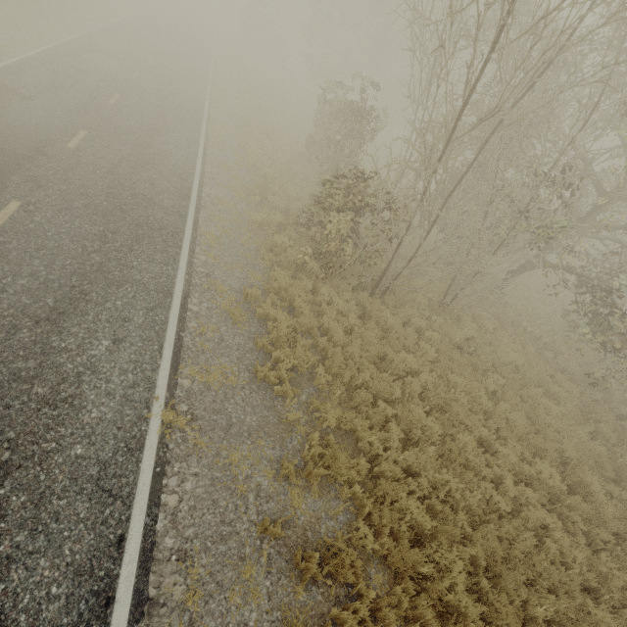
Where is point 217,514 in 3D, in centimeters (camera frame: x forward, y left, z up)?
(472, 145, -303)

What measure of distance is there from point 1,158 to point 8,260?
4097mm

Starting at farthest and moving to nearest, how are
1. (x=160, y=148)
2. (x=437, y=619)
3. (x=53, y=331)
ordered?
(x=160, y=148) → (x=53, y=331) → (x=437, y=619)

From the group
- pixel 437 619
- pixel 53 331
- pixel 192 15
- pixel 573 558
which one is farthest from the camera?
pixel 192 15

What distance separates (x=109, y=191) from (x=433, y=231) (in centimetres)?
1530

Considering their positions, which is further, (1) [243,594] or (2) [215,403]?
(2) [215,403]

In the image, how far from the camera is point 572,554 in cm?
654

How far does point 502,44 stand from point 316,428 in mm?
10285

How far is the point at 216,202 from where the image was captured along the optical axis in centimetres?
1118

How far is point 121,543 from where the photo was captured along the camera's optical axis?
3.98 meters

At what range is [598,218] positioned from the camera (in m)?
24.5

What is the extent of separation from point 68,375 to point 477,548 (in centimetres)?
782

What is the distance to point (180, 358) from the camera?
6266 millimetres

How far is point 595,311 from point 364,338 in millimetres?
8266

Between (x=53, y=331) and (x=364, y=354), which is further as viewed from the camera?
(x=364, y=354)

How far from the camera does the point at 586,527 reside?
7355 mm

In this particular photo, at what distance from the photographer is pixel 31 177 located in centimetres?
791

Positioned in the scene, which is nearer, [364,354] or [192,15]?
[364,354]

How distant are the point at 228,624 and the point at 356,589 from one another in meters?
1.80

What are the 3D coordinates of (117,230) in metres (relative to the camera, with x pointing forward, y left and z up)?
(7.83, 4.90, 2.07)

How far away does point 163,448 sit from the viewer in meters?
4.98

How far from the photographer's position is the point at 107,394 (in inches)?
201

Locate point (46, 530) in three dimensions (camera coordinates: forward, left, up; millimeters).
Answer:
(3768, 3208, -2608)
